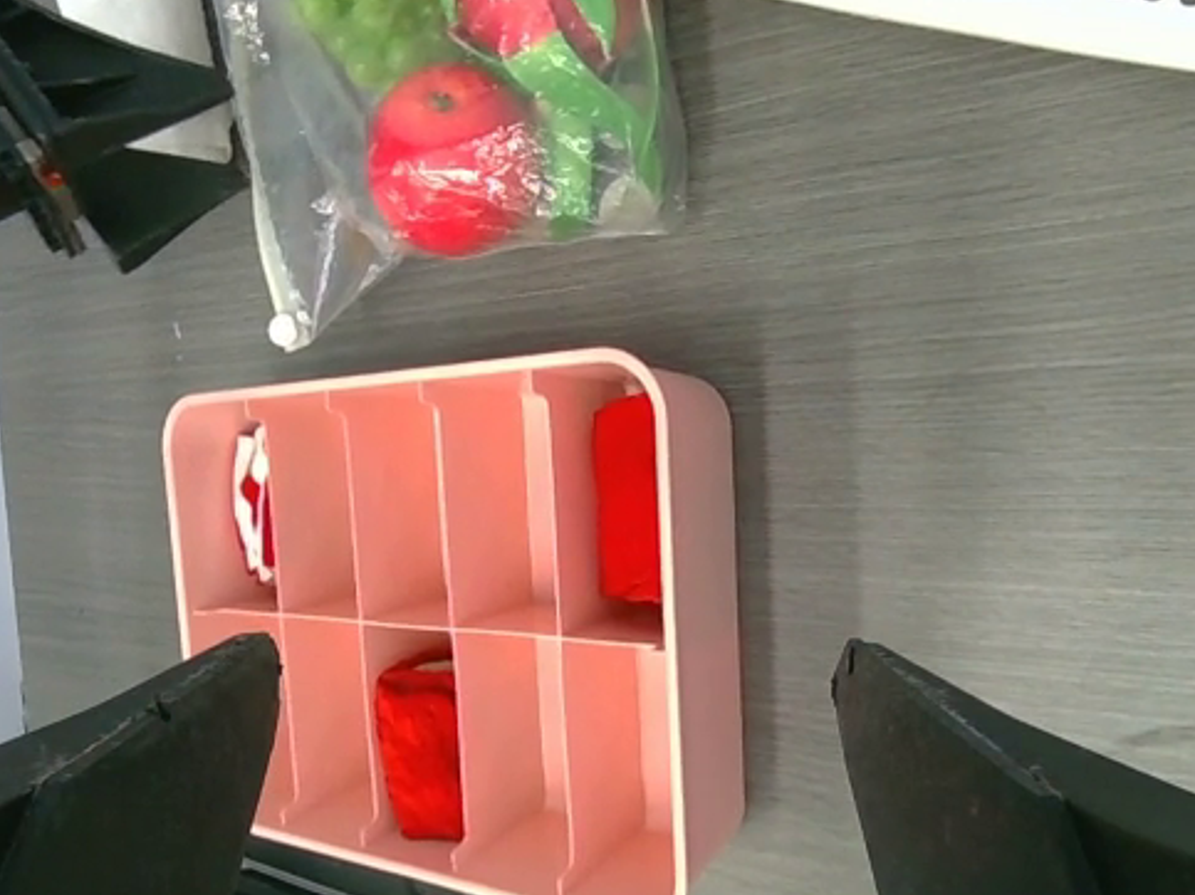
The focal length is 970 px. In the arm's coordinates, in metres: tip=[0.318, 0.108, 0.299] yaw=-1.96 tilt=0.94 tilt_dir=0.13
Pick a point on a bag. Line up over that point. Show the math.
Bag: pixel (308, 218)
Where the gripper would land: (962, 524)
Offset right in the image ≈ -0.294 m
Offset up in the image ≈ 0.138 m
Image right, in the arm's axes = (cos(yaw), sin(yaw)) = (cos(-1.96), sin(-1.96)) = (-0.379, -0.925)
Image up, in the arm's axes = (-sin(yaw), cos(yaw)) = (0.925, -0.379)
Move = offset right × image right + offset up × image up = -0.294 × (-0.379, -0.925) + 0.138 × (0.925, -0.379) = (0.239, 0.220) m
Goal = tip + move = (0.318, 0.108) + (0.239, 0.220) = (0.557, 0.328) m
Distance to move = √(0.239² + 0.220²) = 0.325 m
Lined up already (within 0.02 m)? 0.325 ≥ 0.02, so no
